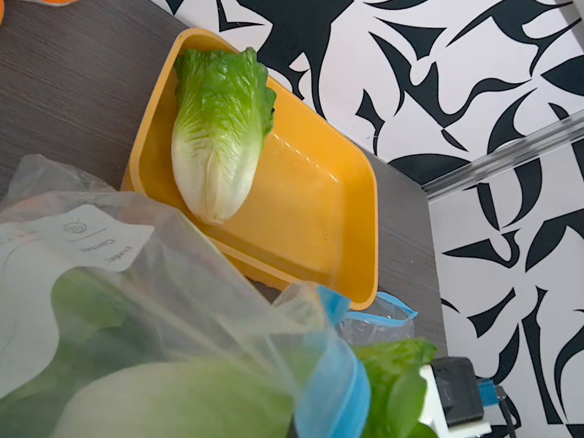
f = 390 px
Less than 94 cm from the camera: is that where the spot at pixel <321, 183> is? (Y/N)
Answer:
Y
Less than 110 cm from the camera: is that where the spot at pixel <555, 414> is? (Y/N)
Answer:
Y
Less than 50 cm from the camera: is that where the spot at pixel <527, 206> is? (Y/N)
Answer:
N
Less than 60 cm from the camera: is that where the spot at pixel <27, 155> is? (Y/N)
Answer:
Y
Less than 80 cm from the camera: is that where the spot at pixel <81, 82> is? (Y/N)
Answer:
Y
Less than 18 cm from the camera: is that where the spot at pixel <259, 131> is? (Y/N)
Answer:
N
